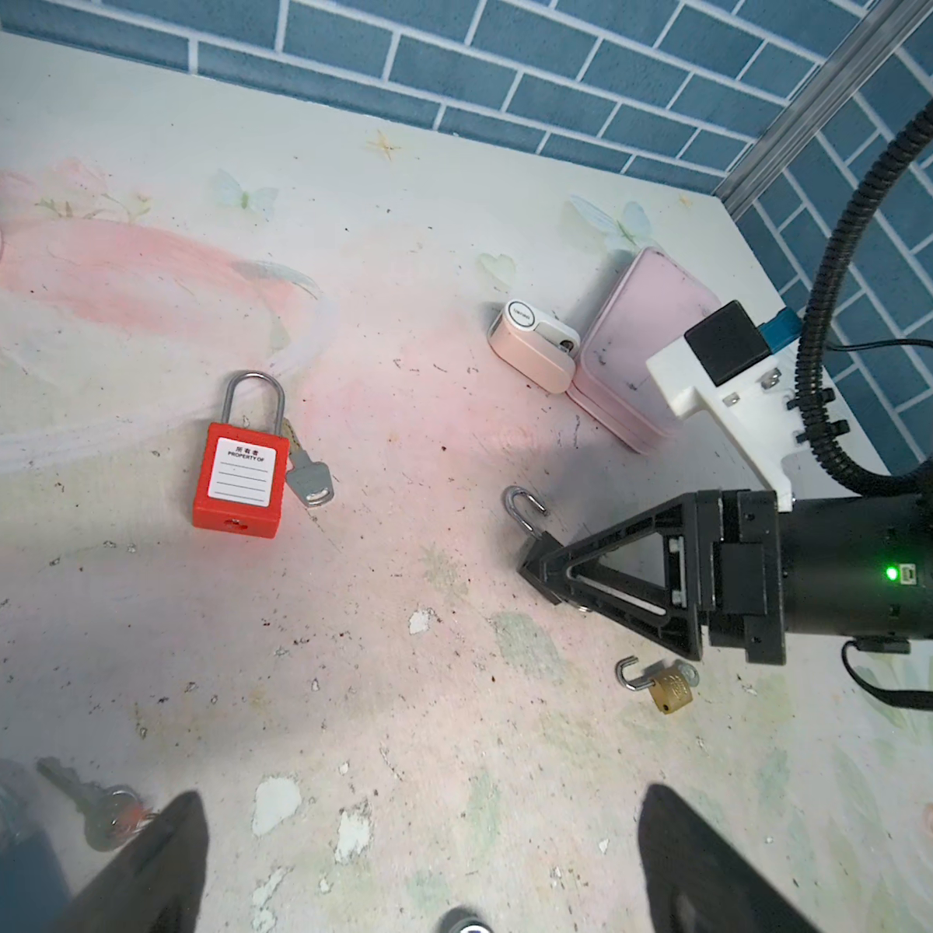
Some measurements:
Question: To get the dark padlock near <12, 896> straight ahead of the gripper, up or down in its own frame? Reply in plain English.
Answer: To aim directly at the dark padlock near <12, 896>, the end effector must shift, in its own frame, down.

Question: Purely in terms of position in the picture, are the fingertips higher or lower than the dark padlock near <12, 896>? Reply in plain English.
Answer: The fingertips are higher in the picture.

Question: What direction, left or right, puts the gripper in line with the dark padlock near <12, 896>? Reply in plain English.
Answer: In the photo, the dark padlock near <12, 896> is found to the left of the gripper.

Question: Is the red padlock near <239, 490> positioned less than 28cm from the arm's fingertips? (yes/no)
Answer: Yes

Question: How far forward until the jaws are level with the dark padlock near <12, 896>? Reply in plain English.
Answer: Projected onto the approach axis, the distance from the fingertips to the dark padlock near <12, 896> comes to 0.040m.

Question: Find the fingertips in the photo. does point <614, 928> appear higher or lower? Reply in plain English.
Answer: Point <614, 928> is lower in the photo.

